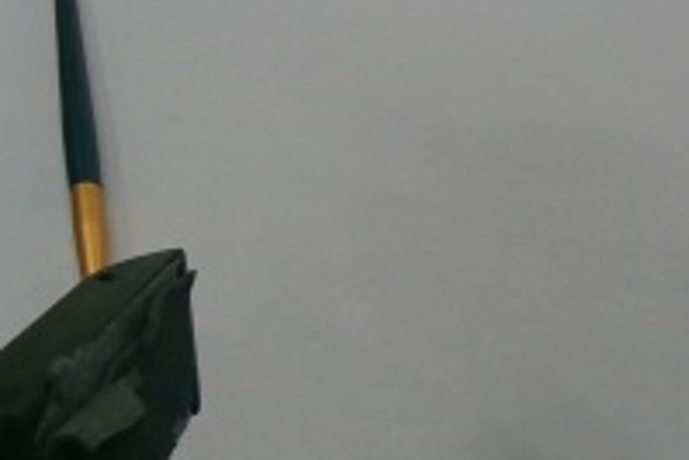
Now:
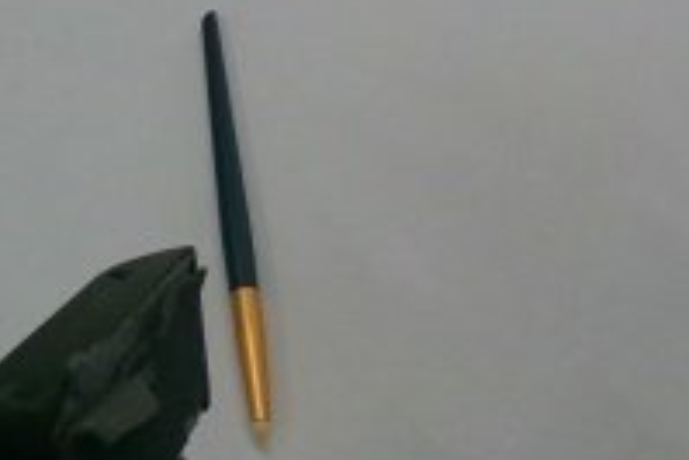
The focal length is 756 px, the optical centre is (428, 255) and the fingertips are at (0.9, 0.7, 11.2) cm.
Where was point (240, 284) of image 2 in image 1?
[79, 180]
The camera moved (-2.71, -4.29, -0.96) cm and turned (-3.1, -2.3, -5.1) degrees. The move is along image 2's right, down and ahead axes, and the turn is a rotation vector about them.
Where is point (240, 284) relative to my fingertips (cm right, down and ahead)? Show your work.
Same point in image 1: (79, 180)
Lens distortion: small
Corrected for the turn = (79, 180) rotated by (3.1, 2.3, 5.1) degrees = (122, 111)
Disparity in y = 111 - 284 = -173 px
Pixels from centre = 111 - 255 = -144 px
Depth = (focal length * move down - pixels from centre * move ahead) / disparity = (756 * (-4.29) - (-144) * (-0.96)) / (-173) = (-3243.24 - 138.24) / (-173) = -3381.48 / (-173) = 19.5 cm
Right of the camera = (x - centre x) * depth / focal length = (240 - 428) * 19.5 / 756 = -4.8 cm
Down from the camera = (y - centre y) * depth / focal length = (284 - 255) * 19.5 / 756 = 0.7 cm
From the fingertips = (right, down, depth) - fingertips = (-4.8, 0.7, 19.5) - (0.9, 0.7, 11.2) = (-5.7, 0.0, 8.3) cm
If I closed now, would that point be between the fingertips? no
